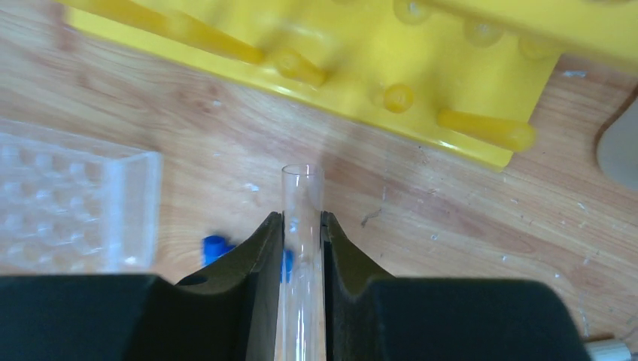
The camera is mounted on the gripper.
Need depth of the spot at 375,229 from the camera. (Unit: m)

It's roughly 0.182 metres from the lens.

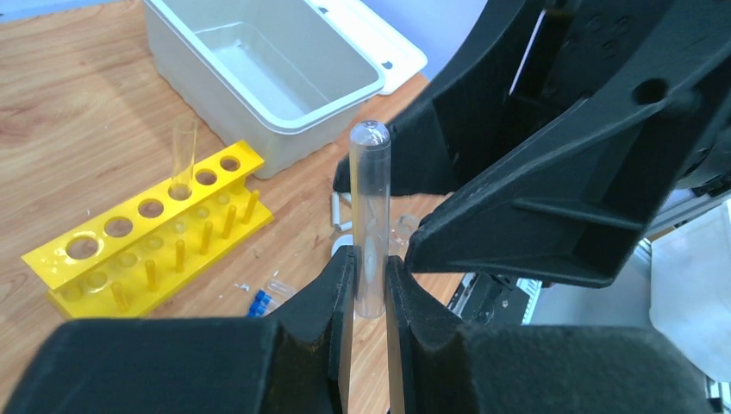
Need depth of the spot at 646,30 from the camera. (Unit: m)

It's roughly 0.122 metres from the lens.

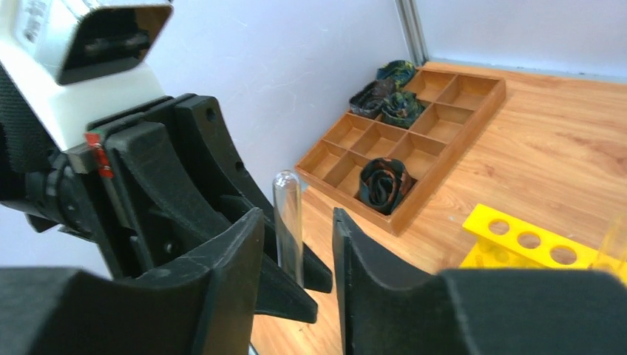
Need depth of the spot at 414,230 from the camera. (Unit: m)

It's roughly 0.510 metres from the lens.

